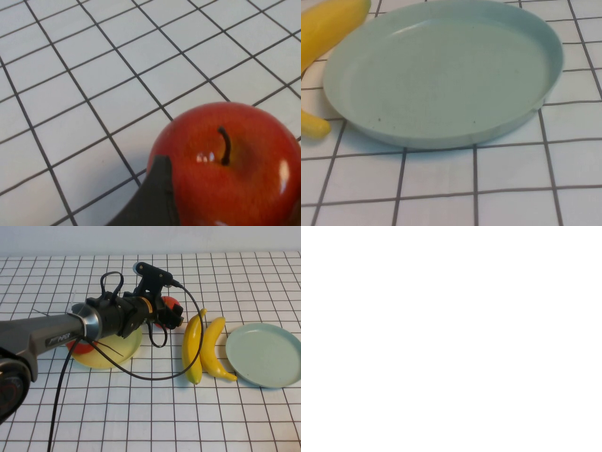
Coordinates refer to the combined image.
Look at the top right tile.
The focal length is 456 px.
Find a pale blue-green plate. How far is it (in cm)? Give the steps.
Pixel: (444, 70)
Edge pixels: (324, 86), (562, 62)
Size in pixels = √((562 − 324)² + (86 − 62)²) = 239 px
True size ≈ 18.1 cm
Depth = focal length × true size ÷ size in pixels = 456 × 18.1 ÷ 239 = 34.5 cm
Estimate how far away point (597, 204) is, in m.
0.274
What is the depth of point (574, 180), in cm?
28.8
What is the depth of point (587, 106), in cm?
34.1
